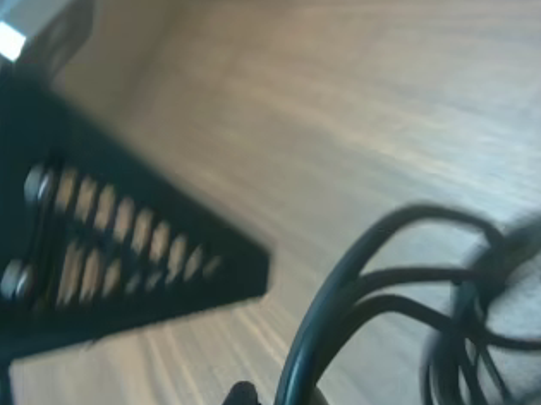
the spot at pixel (x=220, y=256) compared to the spot at pixel (x=304, y=392), nearer: spot at pixel (x=304, y=392)
the spot at pixel (x=526, y=112) distance to camera (centimeters): 31
farther of the spot at pixel (x=222, y=91) and the spot at pixel (x=115, y=160): spot at pixel (x=222, y=91)
range to the spot at pixel (x=476, y=2) (centimeters): 38
the spot at pixel (x=371, y=333) depth estimate (centimeters): 31
range the spot at pixel (x=304, y=392) to the spot at pixel (x=115, y=160) (centimeters): 7
